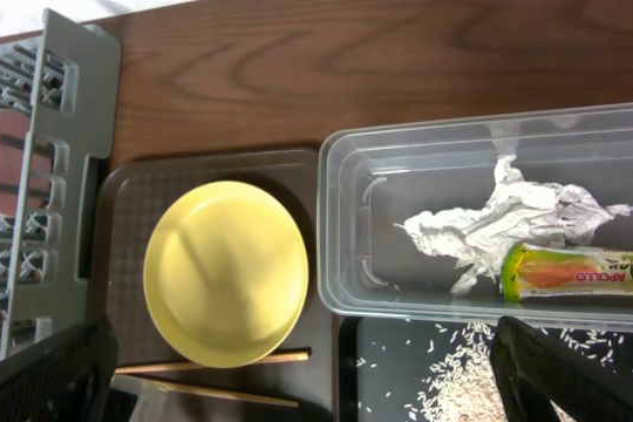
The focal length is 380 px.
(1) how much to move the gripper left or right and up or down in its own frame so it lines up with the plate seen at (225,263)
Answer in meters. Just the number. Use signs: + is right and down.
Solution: (-0.080, 0.148)
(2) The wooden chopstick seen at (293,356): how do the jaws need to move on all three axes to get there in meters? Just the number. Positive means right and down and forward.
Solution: (-0.007, 0.209, 0.201)
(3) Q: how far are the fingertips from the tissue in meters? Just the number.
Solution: 0.279
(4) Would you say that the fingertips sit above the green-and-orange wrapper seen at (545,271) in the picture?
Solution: no
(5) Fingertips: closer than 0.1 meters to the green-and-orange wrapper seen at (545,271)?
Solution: no
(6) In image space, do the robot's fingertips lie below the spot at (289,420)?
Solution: no
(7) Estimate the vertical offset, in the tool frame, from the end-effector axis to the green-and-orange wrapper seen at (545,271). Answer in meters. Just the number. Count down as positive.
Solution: 0.091
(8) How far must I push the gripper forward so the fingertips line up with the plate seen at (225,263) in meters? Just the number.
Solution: 0.272
